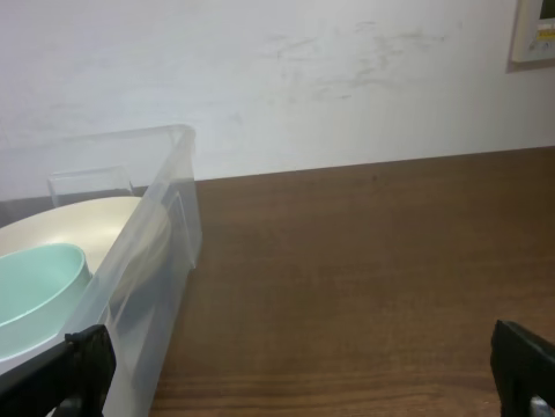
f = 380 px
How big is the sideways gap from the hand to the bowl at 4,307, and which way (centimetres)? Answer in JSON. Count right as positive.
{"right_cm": -17.5}
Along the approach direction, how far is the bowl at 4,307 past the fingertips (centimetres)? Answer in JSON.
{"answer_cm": 10.5}
